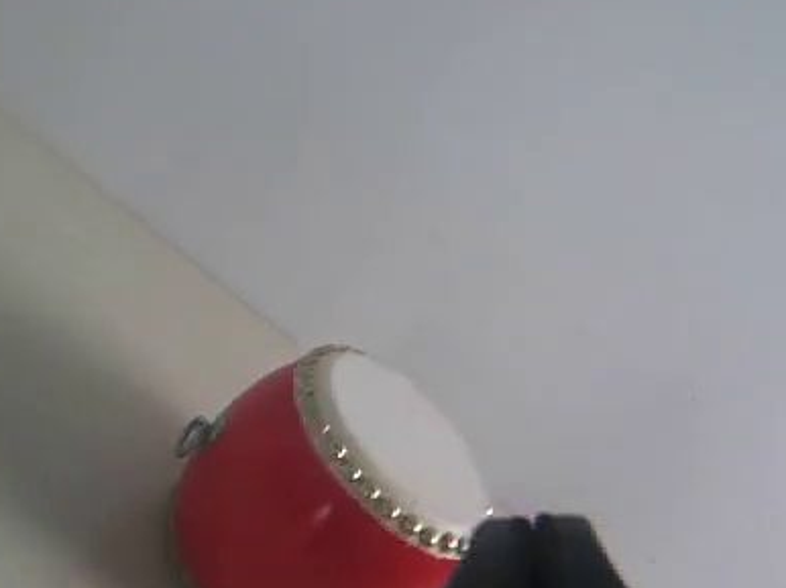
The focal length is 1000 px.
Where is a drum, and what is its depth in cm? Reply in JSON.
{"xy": [332, 501], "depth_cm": 41.1}
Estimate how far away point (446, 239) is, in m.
0.68
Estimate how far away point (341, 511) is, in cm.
41.1
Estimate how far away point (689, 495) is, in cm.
79.6
